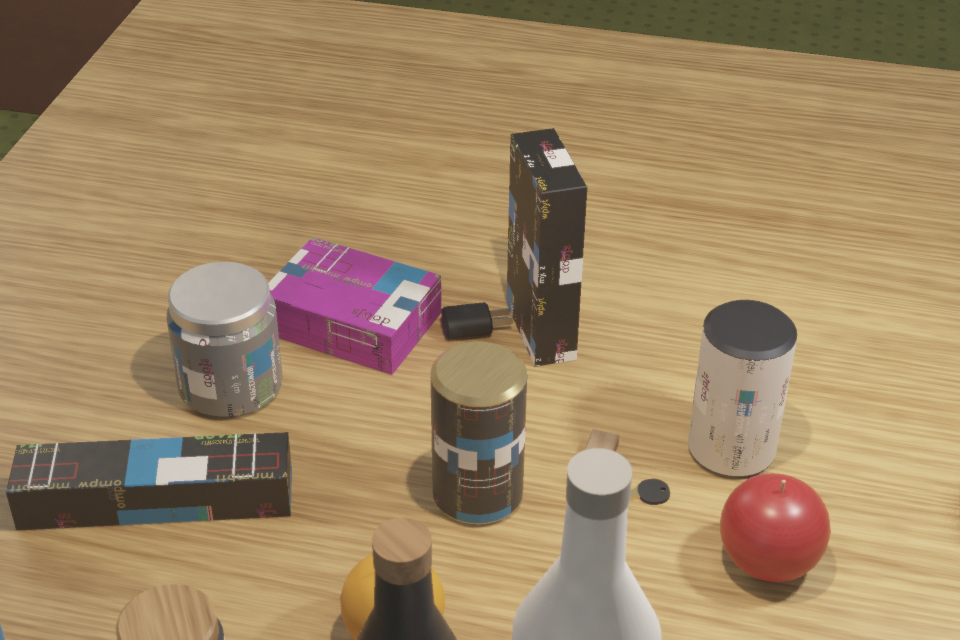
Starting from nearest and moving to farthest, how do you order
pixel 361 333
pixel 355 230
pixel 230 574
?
pixel 230 574
pixel 361 333
pixel 355 230

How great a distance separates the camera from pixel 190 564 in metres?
1.045

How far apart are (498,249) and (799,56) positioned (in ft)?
1.563

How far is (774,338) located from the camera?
3.441ft

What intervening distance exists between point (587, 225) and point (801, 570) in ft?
1.482

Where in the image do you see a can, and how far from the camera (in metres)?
[741,387], 1.054 metres

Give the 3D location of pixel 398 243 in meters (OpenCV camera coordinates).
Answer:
(-0.073, -0.068, 1.338)

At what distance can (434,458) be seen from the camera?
3.473ft

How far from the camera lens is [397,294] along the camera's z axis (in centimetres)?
121.5

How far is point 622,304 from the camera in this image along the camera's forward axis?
4.176ft

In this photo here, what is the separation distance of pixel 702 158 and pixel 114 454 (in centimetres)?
65.6

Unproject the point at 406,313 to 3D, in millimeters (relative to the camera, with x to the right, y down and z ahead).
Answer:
(-58, -5, 1196)

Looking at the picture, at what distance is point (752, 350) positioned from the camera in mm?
1038

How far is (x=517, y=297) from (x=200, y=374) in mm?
267

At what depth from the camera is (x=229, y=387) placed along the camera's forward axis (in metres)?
1.135

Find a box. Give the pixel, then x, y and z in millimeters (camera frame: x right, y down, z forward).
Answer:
[150,481], at (-230, 113, 1051)

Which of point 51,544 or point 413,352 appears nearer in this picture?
point 51,544

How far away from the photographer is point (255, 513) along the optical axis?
1.075 meters

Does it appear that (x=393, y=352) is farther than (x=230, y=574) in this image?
Yes
